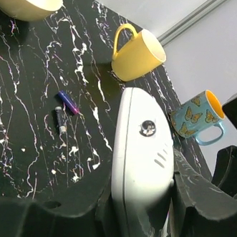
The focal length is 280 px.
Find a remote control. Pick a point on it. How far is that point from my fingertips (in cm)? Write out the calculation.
Where the fingertips would meet: at (146, 155), depth: about 14.9 cm
Remote control: at (142, 149), depth: about 8.8 cm
Ahead = object depth - fingertip depth = 8.8 - 14.9 = -6.1 cm
Right of the fingertips: about 0.0 cm
Down from the fingertips: about -1.0 cm
Straight-line distance = sqrt(ahead^2 + right^2 + down^2) = sqrt((-6.1)^2 + 0.0^2 + (-1.0)^2) = 6.2 cm
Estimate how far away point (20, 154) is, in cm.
34.3
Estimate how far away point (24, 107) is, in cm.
38.0
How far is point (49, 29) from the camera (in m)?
0.508
